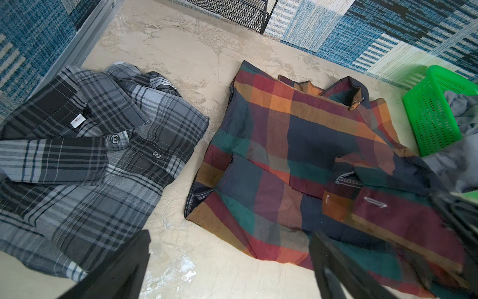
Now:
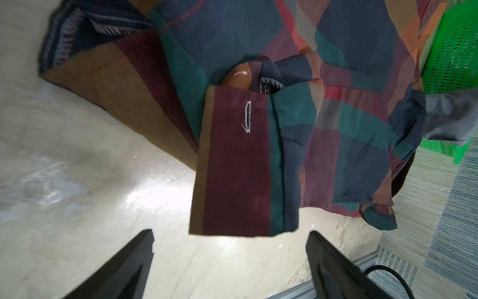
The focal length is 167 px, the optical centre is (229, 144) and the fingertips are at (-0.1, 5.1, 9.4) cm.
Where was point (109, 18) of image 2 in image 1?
[201, 195]
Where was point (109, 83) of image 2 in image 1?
[202, 215]
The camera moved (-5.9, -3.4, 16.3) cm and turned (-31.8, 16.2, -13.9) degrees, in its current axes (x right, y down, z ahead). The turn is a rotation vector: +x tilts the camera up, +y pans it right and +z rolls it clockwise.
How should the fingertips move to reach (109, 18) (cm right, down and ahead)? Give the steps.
Match in image 1: (201, 195)
Lens distortion: small, but non-square pixels can throw off triangulation
Depth by eye: about 8.5 cm
Right of the camera: about -6.1 cm
Down from the camera: about -6.0 cm
Offset = (right, down, depth) - fingertips = (-6.1, -6.0, 8.5) - (-0.1, 5.1, 9.4) = (-6.0, -11.1, -0.9) cm
Between the fingers? no
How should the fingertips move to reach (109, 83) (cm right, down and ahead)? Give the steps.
Match in image 1: (202, 215)
Lens distortion: small
Without the rotation = (202, 215) rotated by (31.8, -16.2, 13.9) degrees = (147, 106)
Shift in x = 147 - 109 = 38 px
Pixels from centre = 147 - 229 = -82 px
Depth = (focal length * move right - pixels from centre * move ahead) / shift = (167 * (-5.9) - (-82) * 16.3) / 38 = (-985.3 - (-1336.6)) / 38 = 351.3 / 38 = 9.2 cm
Right of the camera: about -6.6 cm
Down from the camera: about -3.2 cm
Offset = (right, down, depth) - fingertips = (-6.6, -3.2, 9.2) - (-0.1, 5.1, 9.4) = (-6.5, -8.3, -0.2) cm
Between the fingers? no
